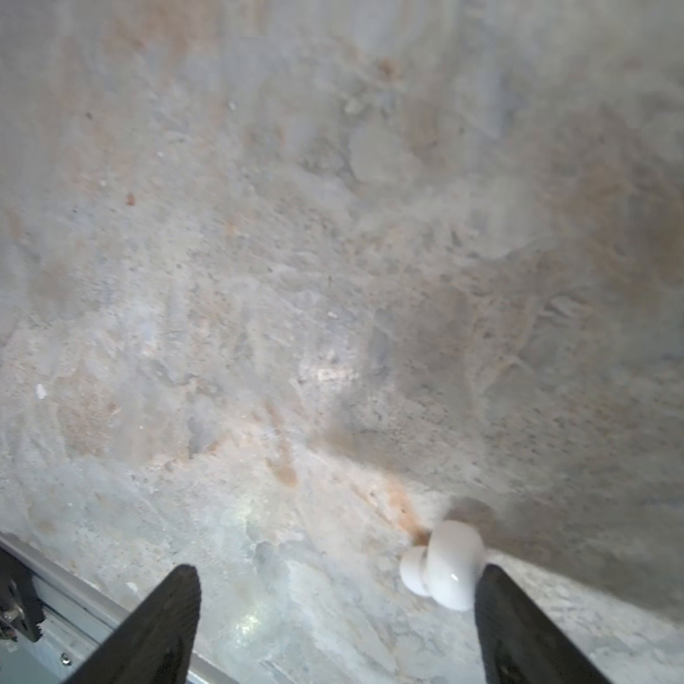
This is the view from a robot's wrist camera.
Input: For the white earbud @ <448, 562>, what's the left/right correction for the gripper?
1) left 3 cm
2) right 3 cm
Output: 2
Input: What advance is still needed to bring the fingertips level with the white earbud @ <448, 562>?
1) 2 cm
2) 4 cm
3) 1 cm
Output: 3
